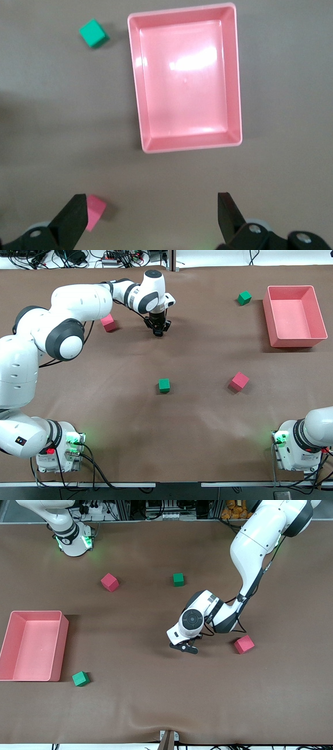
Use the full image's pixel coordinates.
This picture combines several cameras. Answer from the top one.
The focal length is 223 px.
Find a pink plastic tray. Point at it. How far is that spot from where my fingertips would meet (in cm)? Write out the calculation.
Where the fingertips would meet: at (152, 196), depth ≈ 16.4 cm
Pink plastic tray: at (232, 80), depth ≈ 54.0 cm
Ahead = object depth − fingertip depth = 54.0 − 16.4 = 37.6 cm
Right of the fingertips ≈ 17.0 cm
Down from the fingertips ≈ -14.4 cm
Straight-line distance = √(ahead² + right² + down²) = √(37.6² + 17.0² + (-14.4)²) = 43.7 cm
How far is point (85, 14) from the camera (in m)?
0.586
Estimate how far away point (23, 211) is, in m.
0.688
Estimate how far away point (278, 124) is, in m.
0.617
